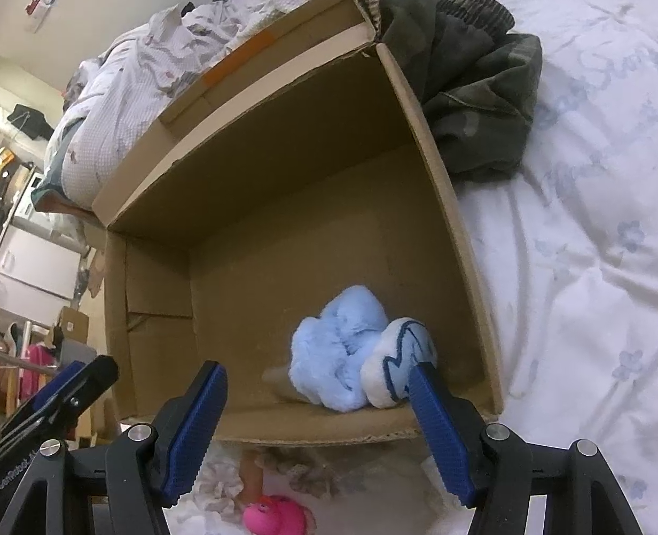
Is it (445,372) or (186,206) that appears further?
(186,206)

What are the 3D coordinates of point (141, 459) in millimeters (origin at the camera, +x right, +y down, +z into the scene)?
(-46, 47, 61)

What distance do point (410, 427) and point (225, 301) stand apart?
23.3cm

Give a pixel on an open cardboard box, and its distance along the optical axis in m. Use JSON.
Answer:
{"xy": [462, 245], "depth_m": 0.112}

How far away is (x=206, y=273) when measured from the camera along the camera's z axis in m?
0.325

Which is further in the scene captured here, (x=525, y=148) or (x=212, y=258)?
(x=212, y=258)

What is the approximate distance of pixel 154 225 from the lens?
0.908ft

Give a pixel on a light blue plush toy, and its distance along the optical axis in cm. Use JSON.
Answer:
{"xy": [350, 351], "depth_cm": 18.6}

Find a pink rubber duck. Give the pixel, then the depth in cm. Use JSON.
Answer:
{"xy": [277, 525], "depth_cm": 17.9}

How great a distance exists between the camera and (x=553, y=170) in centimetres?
19.2

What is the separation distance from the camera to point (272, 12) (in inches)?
15.06

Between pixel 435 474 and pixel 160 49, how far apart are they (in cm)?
90.3

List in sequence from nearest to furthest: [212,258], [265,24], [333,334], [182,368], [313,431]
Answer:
[313,431] → [333,334] → [182,368] → [212,258] → [265,24]

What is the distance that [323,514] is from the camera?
0.622 feet

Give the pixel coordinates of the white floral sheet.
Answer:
(617, 261)

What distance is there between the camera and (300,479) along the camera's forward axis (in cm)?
21.0

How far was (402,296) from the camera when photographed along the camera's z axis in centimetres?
21.9

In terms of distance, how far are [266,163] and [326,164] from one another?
1.85 inches

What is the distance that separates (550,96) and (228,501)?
0.437 metres

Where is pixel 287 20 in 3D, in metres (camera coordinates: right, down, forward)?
(-0.041, -0.256, 0.267)

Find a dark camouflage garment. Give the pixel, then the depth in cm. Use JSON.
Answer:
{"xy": [478, 90], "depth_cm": 18.0}

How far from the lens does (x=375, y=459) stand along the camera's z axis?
19.0cm
